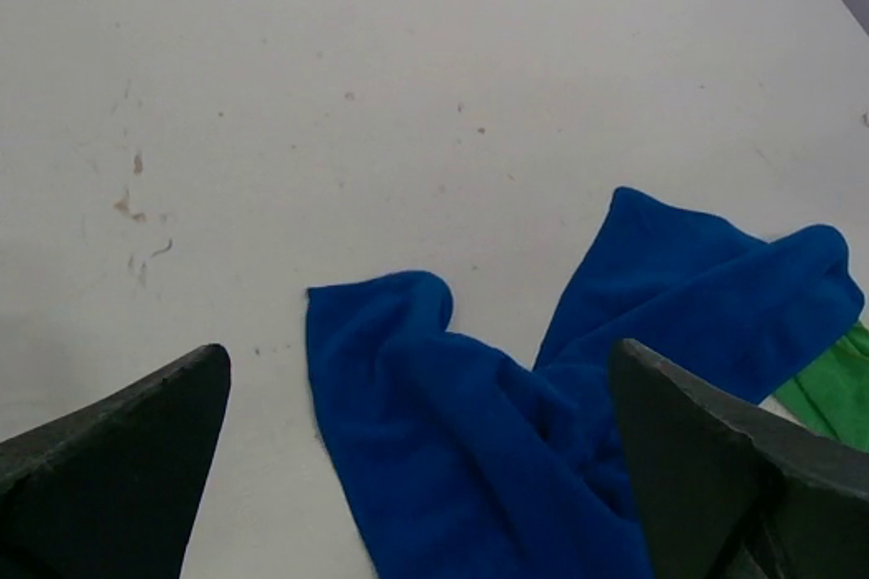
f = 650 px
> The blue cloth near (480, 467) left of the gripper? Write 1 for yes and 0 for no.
0
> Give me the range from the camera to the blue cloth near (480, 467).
37.7 cm
